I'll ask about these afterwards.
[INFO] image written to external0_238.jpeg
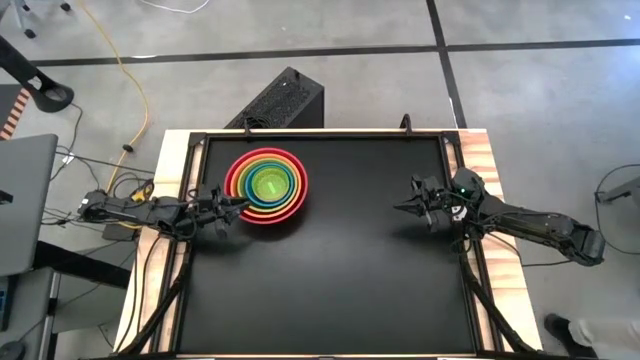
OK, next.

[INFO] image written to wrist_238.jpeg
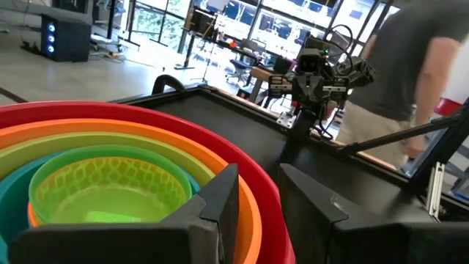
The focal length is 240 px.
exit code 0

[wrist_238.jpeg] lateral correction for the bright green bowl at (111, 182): left
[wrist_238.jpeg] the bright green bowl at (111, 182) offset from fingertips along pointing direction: 9.9 centimeters
